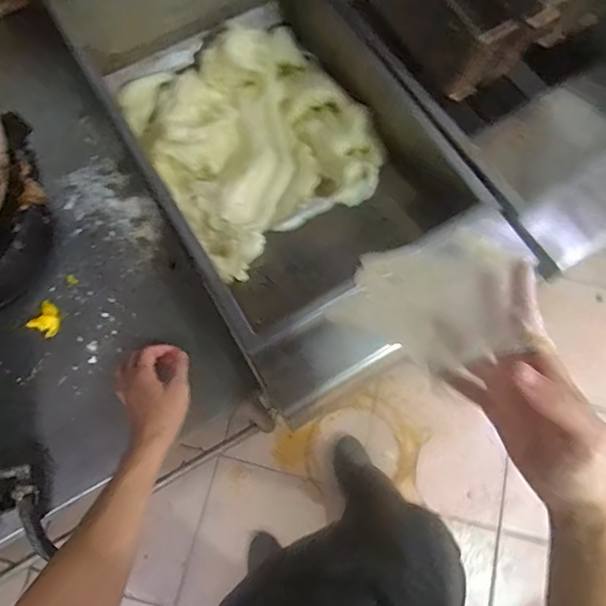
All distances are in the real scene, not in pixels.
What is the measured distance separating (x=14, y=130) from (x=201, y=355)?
379mm

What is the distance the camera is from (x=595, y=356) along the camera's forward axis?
1529mm

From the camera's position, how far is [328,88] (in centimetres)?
83.6

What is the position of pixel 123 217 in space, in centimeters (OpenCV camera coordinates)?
(-26.7, -12.7, 72.5)

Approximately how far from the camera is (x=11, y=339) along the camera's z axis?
26.37 inches

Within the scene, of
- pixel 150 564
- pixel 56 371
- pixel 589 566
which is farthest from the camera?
pixel 150 564

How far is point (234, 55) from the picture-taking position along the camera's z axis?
0.814 m

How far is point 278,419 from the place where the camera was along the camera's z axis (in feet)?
4.638

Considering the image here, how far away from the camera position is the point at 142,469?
512 mm

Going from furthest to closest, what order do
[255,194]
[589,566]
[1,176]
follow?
[255,194]
[1,176]
[589,566]

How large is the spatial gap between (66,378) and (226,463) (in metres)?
0.822

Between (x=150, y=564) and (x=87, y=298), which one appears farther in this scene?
(x=150, y=564)

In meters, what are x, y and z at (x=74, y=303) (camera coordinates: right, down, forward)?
(-0.322, 0.000, 0.686)

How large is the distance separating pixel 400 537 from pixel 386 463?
752 millimetres

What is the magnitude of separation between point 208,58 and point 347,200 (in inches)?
13.66

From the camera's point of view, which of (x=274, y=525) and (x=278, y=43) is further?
(x=274, y=525)

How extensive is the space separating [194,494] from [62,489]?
82.1cm

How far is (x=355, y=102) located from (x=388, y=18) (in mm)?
183

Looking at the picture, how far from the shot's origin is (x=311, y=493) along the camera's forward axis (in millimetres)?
1399

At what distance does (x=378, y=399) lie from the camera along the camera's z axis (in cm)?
143.1

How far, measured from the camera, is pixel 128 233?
71.6 centimetres

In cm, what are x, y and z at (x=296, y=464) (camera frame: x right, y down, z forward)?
(-1.8, 46.7, 140.9)

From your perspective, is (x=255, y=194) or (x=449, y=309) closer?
(x=449, y=309)
